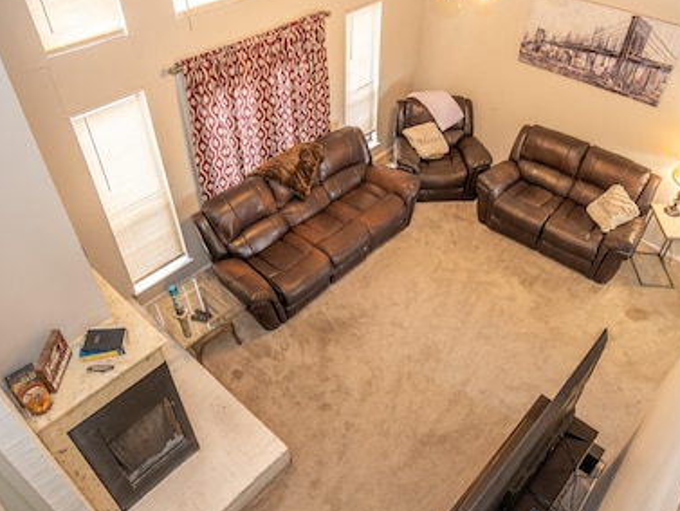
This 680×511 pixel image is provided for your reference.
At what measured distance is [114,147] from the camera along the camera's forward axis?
453 cm

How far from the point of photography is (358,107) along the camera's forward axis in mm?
6575

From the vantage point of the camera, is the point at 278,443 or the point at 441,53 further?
the point at 441,53

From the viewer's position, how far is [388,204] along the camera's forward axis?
229 inches

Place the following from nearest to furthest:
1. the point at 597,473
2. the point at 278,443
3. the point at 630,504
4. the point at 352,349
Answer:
the point at 630,504 < the point at 597,473 < the point at 278,443 < the point at 352,349

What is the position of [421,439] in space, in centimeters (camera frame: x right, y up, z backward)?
(65, -145, -432)

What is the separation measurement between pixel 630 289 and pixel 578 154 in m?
1.54

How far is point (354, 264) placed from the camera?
5602mm

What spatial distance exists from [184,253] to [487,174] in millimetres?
3354

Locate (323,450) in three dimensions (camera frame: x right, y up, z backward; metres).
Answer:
(-0.11, -1.50, -4.29)

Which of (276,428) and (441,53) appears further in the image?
(441,53)

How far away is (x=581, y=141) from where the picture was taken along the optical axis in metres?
5.76

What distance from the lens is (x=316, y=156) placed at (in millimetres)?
5610

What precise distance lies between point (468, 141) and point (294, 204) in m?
2.40

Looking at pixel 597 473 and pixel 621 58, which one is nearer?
pixel 597 473

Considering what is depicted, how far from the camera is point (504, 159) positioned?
668 centimetres

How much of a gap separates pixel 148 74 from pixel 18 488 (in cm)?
321

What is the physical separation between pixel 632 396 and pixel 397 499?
86.0 inches

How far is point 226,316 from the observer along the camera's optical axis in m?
4.81

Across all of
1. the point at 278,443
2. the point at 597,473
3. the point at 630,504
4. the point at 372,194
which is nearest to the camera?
the point at 630,504

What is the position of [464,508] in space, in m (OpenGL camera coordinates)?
(0.53, -1.07, -2.32)

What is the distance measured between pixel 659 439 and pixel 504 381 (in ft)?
7.88

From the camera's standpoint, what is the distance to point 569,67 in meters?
5.52
